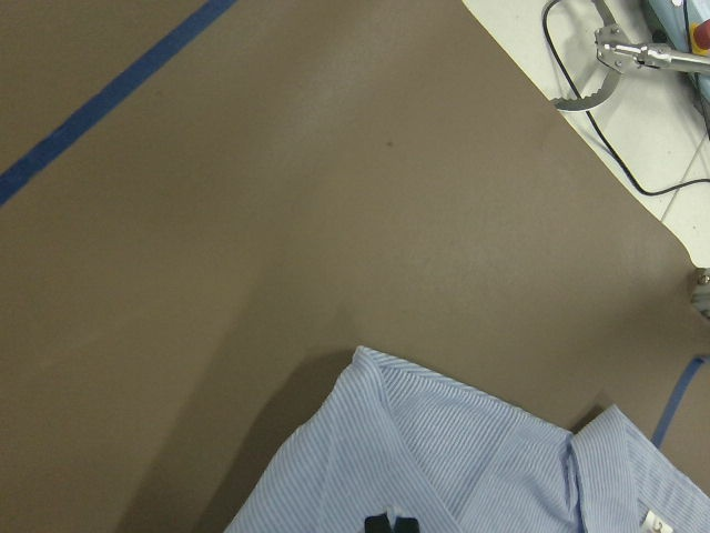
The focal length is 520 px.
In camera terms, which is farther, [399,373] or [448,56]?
[448,56]

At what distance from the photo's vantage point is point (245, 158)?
10.81 inches

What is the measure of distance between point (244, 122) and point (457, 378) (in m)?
0.190

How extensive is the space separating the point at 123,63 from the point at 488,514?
31.7cm

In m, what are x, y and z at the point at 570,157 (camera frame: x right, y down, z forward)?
(0.152, -0.080, 0.365)

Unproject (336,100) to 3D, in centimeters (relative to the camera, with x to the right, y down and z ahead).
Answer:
(-1.1, -9.8, 30.0)

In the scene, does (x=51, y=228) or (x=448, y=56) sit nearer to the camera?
(x=51, y=228)

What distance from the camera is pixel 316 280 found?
0.923ft

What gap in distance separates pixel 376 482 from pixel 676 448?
240 millimetres

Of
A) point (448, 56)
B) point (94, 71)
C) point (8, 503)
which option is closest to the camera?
point (8, 503)

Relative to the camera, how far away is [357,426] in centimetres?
27.0

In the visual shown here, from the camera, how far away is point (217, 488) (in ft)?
0.814

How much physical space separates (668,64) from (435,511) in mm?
491

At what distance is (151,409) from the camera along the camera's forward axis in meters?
0.242

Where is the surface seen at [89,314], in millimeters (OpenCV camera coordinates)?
(-122, 21, 237)

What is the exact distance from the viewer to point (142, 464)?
23.7 centimetres

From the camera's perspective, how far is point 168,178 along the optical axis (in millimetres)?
258

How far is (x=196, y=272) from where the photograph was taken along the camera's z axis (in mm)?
258

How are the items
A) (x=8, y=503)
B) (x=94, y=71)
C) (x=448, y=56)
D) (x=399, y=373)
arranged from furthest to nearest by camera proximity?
(x=448, y=56), (x=399, y=373), (x=94, y=71), (x=8, y=503)

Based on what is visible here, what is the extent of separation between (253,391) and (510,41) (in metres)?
0.424

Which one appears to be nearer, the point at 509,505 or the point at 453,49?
the point at 509,505

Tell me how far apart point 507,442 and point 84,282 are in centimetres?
25.1

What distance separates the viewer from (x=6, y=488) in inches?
8.48
